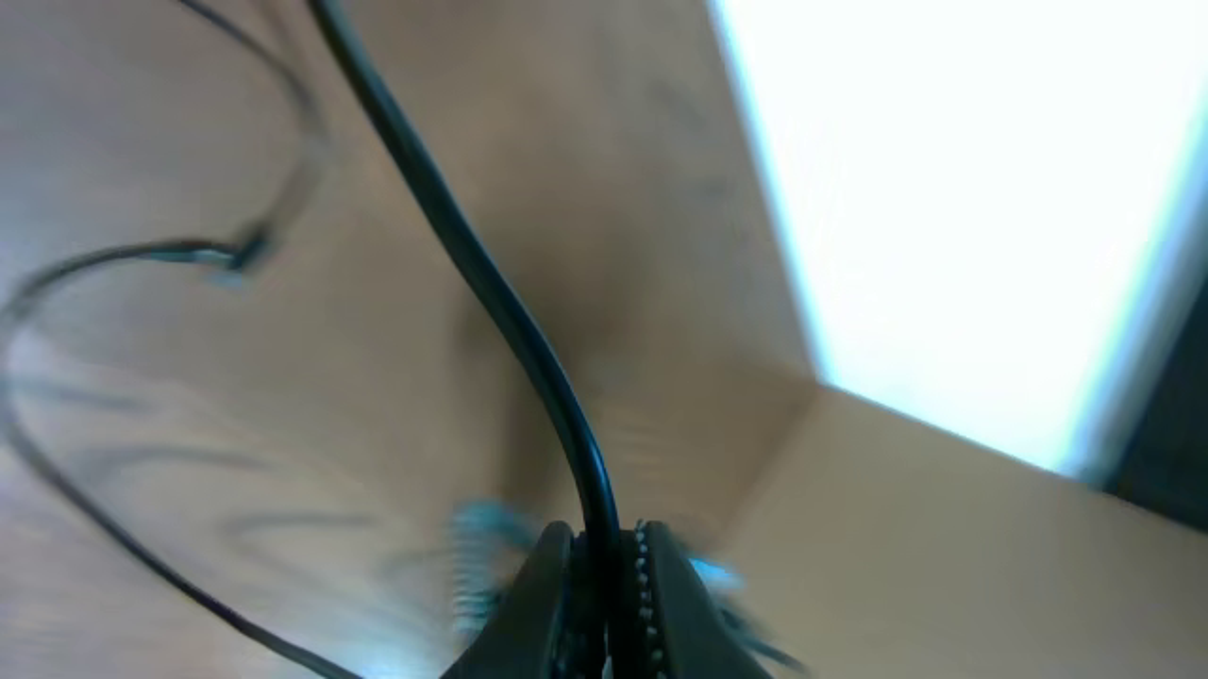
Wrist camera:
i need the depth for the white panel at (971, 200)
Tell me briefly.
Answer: Roughly 55.4 centimetres from the viewpoint.
